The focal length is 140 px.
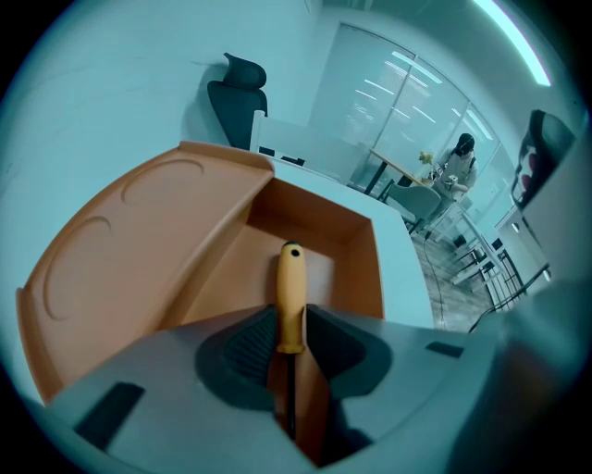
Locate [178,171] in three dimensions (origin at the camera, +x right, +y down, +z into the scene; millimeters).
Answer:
(-116, -66, 110)

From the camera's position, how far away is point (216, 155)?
0.441 feet

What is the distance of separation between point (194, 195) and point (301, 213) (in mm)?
113

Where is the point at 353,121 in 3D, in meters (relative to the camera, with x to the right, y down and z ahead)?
(0.876, -1.670, 1.593)

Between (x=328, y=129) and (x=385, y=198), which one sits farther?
(x=328, y=129)

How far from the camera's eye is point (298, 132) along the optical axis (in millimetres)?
381

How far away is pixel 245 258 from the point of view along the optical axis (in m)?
0.137

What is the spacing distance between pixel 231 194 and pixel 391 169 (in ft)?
8.753

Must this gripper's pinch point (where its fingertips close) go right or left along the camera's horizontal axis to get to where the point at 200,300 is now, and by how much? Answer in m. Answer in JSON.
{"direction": "left", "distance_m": 0.088}

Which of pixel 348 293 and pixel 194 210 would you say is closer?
pixel 194 210

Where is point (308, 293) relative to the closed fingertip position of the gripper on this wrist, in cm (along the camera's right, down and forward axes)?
(0.7, 0.2, 1.9)

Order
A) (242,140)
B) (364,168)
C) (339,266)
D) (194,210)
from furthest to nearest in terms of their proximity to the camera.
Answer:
(364,168), (242,140), (339,266), (194,210)

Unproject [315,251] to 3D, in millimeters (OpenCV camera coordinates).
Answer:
(27, 18, 163)

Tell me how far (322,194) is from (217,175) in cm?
20.5

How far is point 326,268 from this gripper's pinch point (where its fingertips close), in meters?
0.054

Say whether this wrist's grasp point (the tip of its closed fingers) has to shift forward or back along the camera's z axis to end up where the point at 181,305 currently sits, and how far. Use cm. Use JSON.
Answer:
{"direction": "back", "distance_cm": 2.9}

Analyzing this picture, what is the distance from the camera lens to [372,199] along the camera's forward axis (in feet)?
1.051

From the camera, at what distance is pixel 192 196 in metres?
0.096

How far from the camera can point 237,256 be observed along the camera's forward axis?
0.445ft

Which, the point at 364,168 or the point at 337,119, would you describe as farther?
the point at 364,168

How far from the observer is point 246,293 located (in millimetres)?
117

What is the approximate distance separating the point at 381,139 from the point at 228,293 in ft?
8.469

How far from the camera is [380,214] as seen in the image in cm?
28.3

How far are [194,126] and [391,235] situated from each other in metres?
0.887

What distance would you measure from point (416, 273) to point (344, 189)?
9.33 inches

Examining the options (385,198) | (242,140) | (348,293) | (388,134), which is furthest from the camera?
(388,134)

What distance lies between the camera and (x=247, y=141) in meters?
0.654
